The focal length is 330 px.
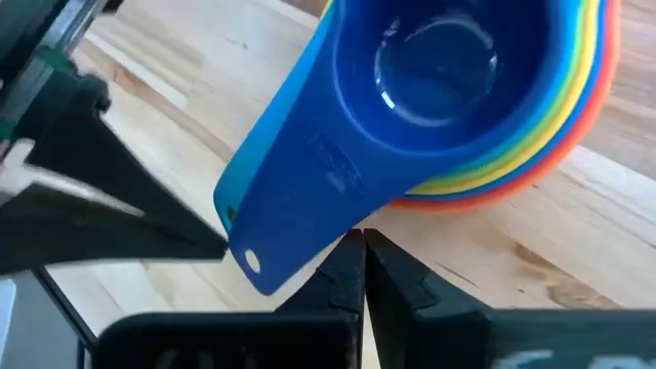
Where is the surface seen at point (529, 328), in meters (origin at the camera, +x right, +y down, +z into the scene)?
(0.020, 0.015, 0.034)

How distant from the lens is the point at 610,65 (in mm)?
121

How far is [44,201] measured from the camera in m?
0.10

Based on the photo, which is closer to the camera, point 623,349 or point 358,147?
point 623,349

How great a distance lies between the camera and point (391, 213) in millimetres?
163

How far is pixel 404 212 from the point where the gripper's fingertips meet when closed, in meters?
0.06

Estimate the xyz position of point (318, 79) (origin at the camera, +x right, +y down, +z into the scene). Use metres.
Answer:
(-0.005, -0.030, 0.096)

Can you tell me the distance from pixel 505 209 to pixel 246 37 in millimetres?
167

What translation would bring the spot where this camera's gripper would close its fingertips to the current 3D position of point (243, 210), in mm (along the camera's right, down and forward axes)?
(-45, -9, 17)

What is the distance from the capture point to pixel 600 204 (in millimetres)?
125

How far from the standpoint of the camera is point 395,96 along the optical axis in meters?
0.12

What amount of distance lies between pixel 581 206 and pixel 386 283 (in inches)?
3.99

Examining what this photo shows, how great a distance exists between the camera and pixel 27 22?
0.09 m

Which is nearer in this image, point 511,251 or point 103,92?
point 103,92

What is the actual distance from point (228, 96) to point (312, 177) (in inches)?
5.01

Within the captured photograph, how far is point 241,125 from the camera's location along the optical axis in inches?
7.90

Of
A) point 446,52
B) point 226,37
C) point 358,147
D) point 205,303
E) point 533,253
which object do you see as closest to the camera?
point 358,147

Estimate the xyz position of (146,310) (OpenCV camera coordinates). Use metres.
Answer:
(-0.148, 0.098, 0.258)

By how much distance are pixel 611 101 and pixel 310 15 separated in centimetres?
13.9

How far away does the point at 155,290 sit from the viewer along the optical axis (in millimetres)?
251

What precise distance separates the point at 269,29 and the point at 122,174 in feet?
0.39

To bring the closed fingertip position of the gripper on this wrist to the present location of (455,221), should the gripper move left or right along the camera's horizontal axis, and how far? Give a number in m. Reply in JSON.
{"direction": "right", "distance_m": 0.044}

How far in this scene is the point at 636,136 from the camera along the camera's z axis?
11.9cm

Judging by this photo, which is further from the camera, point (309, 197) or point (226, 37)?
point (226, 37)

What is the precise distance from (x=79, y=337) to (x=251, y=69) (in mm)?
305

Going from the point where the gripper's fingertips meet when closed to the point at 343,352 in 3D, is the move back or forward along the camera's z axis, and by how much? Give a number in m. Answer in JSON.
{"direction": "back", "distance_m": 0.074}

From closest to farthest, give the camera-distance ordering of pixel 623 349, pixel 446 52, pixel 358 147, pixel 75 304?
pixel 623 349
pixel 358 147
pixel 446 52
pixel 75 304
